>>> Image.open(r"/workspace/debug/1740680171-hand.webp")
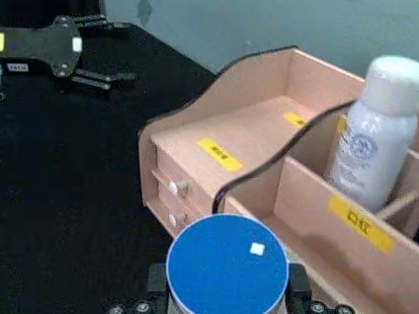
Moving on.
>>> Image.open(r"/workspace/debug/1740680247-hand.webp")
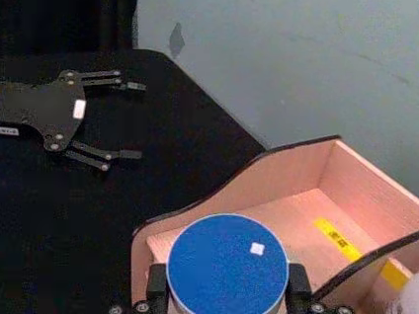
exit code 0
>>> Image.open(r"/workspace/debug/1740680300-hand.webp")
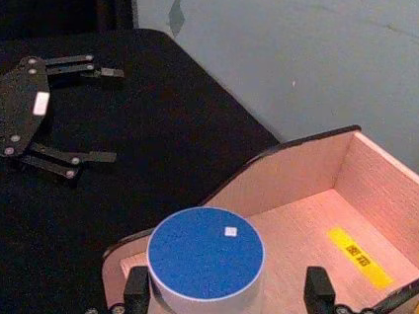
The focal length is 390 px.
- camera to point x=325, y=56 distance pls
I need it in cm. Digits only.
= 40.2
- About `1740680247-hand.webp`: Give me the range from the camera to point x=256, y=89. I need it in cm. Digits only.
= 57.5
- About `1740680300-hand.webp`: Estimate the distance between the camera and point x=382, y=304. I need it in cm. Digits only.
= 17.6
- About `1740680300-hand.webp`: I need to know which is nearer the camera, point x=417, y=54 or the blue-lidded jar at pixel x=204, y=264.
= blue-lidded jar at pixel x=204, y=264
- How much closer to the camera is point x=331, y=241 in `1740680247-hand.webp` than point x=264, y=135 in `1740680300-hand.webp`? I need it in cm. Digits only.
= 19.5
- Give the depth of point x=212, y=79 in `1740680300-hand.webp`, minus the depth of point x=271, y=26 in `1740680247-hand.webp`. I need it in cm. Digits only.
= 10.5
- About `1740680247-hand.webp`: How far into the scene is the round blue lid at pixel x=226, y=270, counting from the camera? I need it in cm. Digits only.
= 14.8
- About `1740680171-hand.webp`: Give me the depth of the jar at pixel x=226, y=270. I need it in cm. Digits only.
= 14.7
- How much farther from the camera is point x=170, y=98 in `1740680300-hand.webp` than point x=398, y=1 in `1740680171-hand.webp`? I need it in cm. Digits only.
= 17.3
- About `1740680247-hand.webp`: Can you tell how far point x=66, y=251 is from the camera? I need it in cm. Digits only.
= 37.3
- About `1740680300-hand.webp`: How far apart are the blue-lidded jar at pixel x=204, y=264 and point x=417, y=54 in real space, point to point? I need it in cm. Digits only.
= 26.4
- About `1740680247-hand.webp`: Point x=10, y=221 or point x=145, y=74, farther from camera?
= point x=145, y=74
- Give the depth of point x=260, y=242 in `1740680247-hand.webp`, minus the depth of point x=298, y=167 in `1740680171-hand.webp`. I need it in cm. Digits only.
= -13.8
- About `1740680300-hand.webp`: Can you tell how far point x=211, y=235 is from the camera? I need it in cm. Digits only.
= 15.7
